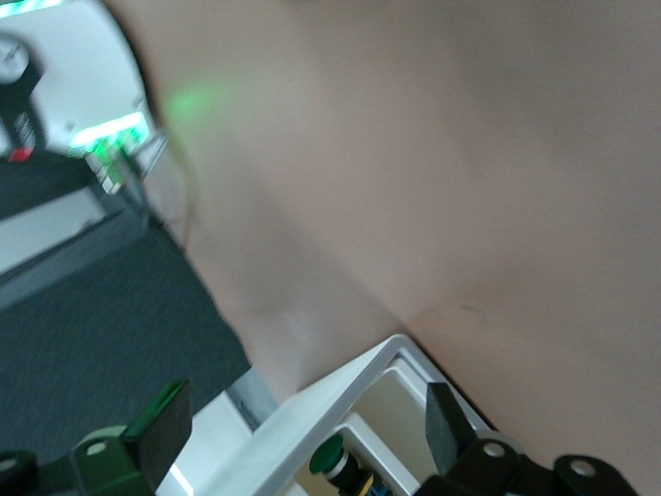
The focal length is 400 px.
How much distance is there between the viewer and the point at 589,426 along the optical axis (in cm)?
27.4

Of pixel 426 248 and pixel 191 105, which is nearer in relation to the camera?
pixel 426 248

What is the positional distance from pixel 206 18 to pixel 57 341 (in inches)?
96.72

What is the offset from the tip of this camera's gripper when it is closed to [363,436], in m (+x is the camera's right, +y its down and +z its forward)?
(0.033, 0.079, 0.141)

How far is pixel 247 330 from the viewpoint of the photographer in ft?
2.11

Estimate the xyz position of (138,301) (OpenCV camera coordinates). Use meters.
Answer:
(-1.206, 0.302, 2.467)

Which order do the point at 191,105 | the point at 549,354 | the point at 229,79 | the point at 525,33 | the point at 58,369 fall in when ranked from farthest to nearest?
1. the point at 58,369
2. the point at 191,105
3. the point at 229,79
4. the point at 549,354
5. the point at 525,33

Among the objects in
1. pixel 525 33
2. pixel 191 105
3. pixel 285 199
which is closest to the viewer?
pixel 525 33

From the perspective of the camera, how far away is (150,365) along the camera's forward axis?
244.8 centimetres

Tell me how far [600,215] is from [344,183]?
175 millimetres

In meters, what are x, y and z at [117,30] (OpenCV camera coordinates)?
(-0.229, -0.234, 0.419)

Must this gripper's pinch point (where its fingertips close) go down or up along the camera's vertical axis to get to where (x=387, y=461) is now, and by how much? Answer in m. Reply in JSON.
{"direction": "down", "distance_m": 0.097}

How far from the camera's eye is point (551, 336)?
0.845 ft

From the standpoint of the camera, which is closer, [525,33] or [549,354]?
[525,33]

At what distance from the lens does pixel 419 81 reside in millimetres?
229

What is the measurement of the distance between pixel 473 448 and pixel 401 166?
0.20m

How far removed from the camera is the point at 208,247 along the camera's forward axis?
57.8 cm

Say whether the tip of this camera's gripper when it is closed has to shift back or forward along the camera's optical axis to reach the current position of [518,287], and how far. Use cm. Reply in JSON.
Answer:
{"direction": "forward", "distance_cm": 9.1}

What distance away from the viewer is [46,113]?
1.326 feet

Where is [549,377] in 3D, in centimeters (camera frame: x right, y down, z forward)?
(15.0, 8.7, 27.6)

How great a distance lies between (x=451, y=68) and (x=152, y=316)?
262.8 centimetres

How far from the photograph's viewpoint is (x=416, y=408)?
0.36 meters

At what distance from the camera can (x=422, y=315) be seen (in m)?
0.33

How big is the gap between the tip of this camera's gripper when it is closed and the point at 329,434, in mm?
157

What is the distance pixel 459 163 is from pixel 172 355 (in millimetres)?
2633

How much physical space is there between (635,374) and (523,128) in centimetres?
15.8

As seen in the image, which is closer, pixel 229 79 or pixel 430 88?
pixel 430 88
